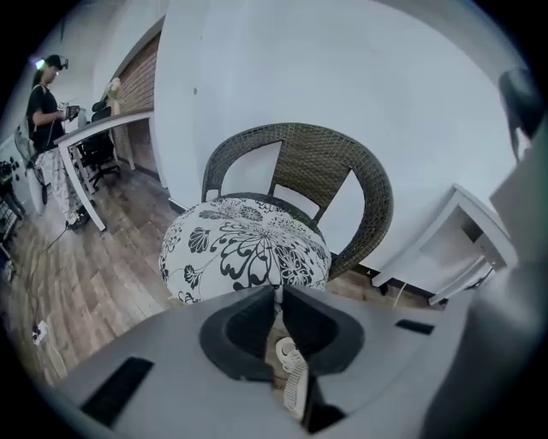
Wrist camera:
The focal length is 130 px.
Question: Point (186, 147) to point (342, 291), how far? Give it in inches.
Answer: 44.2 in

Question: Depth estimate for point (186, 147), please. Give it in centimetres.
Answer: 48.5 cm

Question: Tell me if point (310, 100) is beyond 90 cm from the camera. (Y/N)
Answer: N

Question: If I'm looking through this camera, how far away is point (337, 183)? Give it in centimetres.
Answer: 40.3 cm

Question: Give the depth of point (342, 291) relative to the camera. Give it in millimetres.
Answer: 660 mm

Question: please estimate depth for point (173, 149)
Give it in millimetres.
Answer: 524 mm

